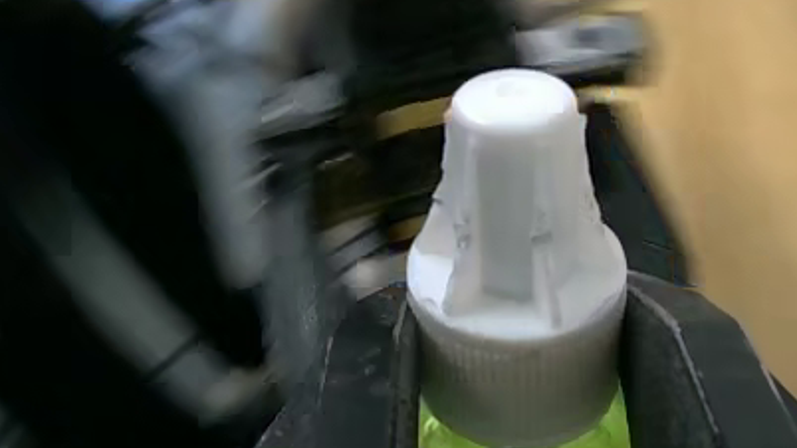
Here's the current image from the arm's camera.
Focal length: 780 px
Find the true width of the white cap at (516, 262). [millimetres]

24 mm

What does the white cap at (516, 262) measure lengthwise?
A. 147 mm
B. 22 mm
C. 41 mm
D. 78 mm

C. 41 mm

